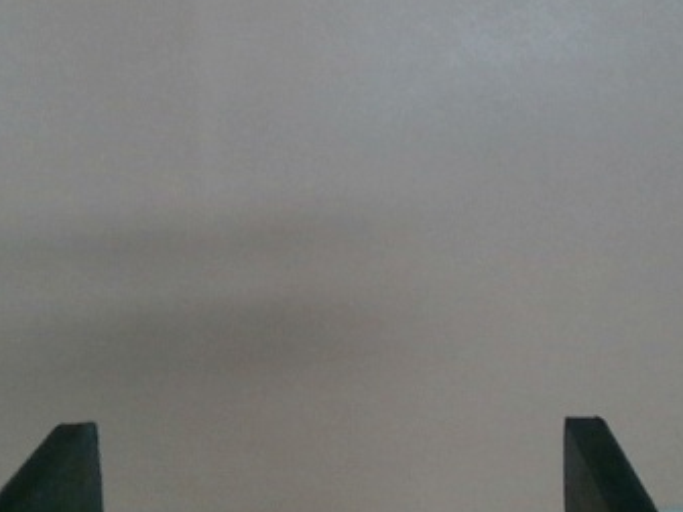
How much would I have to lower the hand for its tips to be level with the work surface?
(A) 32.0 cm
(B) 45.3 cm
(B)
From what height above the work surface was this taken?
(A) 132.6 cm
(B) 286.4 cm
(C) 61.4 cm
(C)
